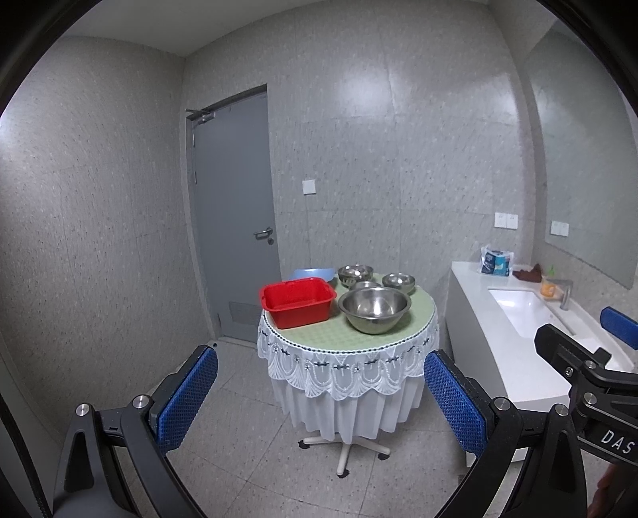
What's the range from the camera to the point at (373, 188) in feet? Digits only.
4.7

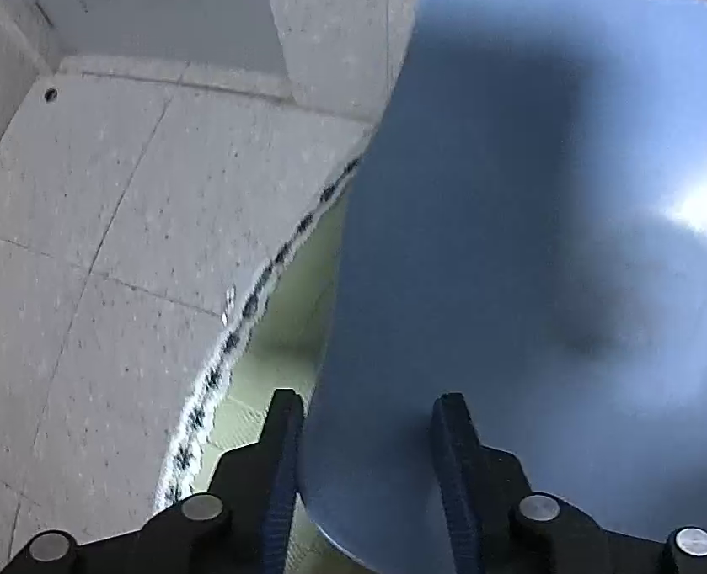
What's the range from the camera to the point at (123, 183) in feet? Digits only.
4.2

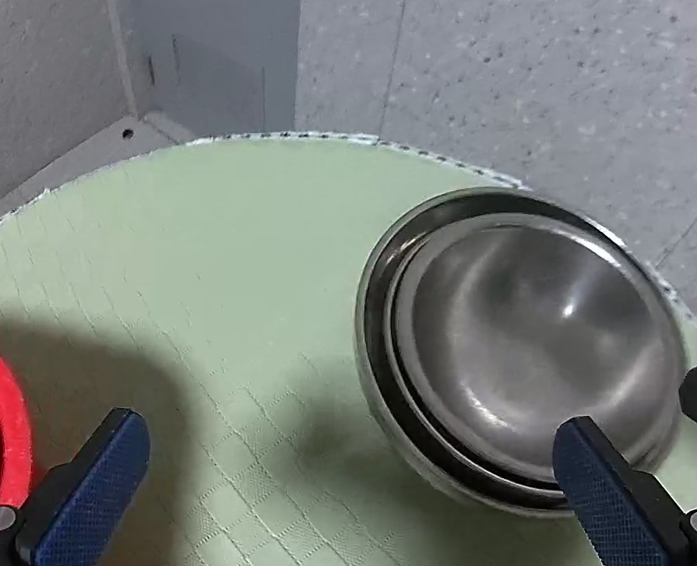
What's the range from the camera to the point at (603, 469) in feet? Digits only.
0.3

